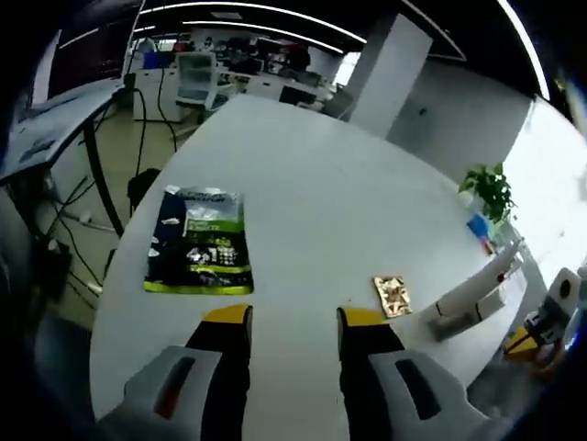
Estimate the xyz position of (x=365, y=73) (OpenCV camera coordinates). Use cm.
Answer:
(98.6, -212.0, 207.9)

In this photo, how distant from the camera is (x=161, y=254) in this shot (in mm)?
172

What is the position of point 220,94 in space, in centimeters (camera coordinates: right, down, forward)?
(-71.0, -117.5, 143.3)

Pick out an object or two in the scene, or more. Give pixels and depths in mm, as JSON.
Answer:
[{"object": "white tabletop", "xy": [321, 184], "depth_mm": 377}, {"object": "green packet", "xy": [200, 242], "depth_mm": 201}]

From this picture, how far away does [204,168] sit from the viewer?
298 millimetres

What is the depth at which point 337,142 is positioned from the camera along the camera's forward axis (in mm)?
614

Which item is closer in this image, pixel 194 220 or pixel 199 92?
pixel 194 220

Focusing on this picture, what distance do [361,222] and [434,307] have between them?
0.190m

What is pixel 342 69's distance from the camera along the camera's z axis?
3.668 m

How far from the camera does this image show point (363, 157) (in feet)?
1.985

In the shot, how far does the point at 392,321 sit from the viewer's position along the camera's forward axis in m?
0.205

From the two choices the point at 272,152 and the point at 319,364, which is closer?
the point at 319,364

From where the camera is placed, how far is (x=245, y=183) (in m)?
0.303

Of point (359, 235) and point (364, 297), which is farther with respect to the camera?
point (359, 235)

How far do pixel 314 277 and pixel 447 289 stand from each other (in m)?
0.286

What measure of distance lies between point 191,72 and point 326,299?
6.358 feet

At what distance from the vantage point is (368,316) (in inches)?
3.45

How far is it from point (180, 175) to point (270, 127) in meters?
0.350
